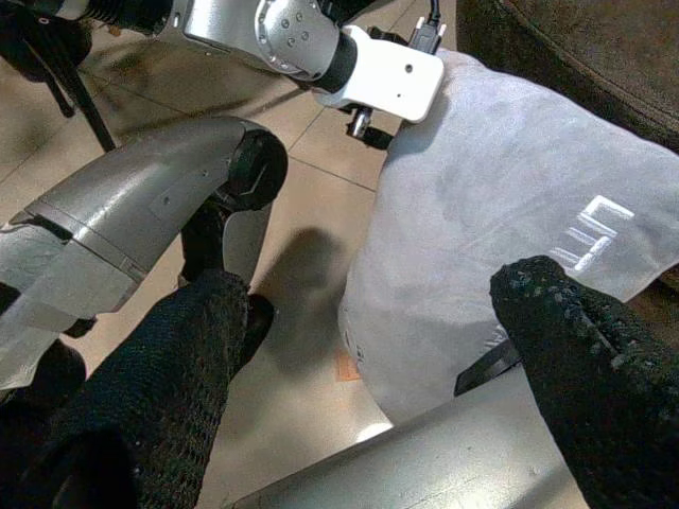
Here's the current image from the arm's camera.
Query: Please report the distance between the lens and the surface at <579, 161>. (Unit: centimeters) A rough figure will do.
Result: 25
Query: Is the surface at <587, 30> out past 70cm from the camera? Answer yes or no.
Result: no
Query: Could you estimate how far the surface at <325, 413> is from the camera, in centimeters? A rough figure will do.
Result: 59
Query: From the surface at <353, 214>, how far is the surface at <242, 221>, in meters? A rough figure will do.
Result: 0.31
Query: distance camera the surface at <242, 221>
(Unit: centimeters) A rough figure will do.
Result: 45
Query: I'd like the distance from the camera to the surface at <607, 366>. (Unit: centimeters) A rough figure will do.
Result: 7
